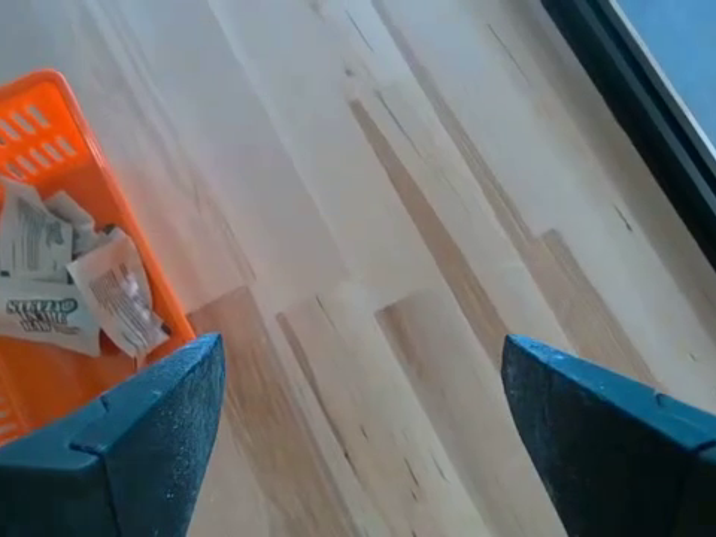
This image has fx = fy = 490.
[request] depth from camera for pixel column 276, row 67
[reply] roughly 27.9 cm
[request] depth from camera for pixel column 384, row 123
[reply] roughly 28.0 cm
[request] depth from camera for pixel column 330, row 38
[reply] roughly 28.7 cm
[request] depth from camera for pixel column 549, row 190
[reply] roughly 28.4 cm
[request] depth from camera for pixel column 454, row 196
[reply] roughly 27.7 cm
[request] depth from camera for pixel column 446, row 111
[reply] roughly 28.6 cm
